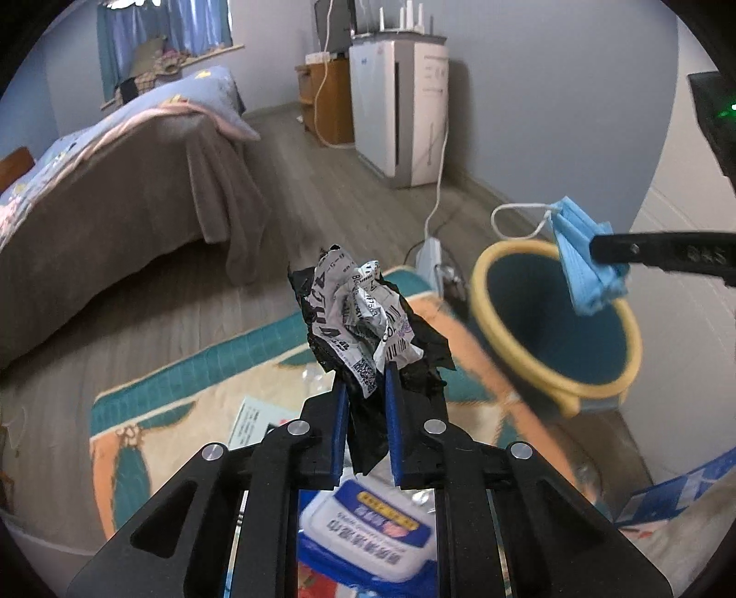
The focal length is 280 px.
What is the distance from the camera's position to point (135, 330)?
0.612 m

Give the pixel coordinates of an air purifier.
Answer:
(405, 106)

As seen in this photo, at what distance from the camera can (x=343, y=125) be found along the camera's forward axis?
1303 millimetres

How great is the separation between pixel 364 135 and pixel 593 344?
109.9 cm

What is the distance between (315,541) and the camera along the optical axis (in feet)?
0.439

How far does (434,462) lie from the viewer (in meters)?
0.065

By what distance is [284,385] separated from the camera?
10.76 inches

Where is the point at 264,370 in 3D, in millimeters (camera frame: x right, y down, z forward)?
(-111, 70, 282)

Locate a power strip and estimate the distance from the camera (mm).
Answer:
(430, 255), 634 mm

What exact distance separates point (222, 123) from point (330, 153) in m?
0.872

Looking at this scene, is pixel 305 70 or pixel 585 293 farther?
pixel 305 70

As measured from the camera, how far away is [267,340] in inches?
11.86

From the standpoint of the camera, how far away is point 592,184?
489 millimetres

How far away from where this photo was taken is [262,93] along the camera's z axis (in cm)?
216.6

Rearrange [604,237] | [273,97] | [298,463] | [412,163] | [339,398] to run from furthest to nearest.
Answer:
1. [273,97]
2. [412,163]
3. [604,237]
4. [339,398]
5. [298,463]

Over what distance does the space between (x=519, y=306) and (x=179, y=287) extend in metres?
0.868

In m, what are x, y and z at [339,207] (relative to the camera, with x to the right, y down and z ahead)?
(-0.099, -0.329, 0.926)

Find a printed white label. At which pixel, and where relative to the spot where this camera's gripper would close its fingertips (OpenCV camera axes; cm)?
(364, 318), offset (-0.2, -2.9, -1.4)

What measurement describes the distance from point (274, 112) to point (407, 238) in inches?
102.64

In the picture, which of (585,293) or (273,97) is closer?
(585,293)

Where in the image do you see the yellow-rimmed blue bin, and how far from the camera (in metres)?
(557, 322), 0.415 metres

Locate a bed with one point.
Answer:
[115,184]

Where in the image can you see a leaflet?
(253,421)
